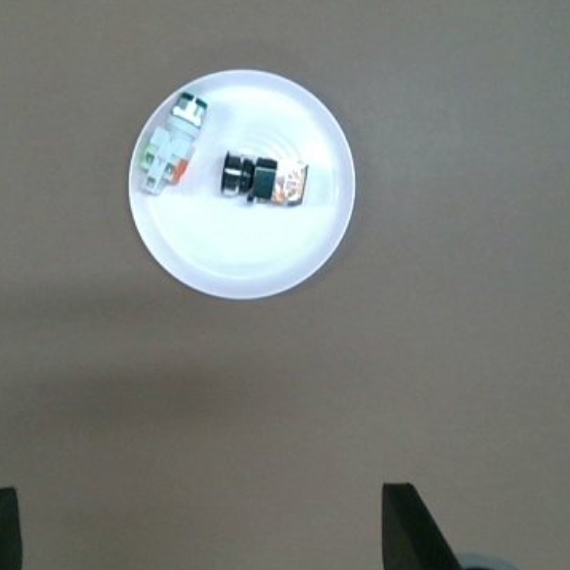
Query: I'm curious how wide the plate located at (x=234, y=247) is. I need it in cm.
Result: 18.2 cm
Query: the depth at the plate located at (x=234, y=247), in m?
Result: 0.518 m
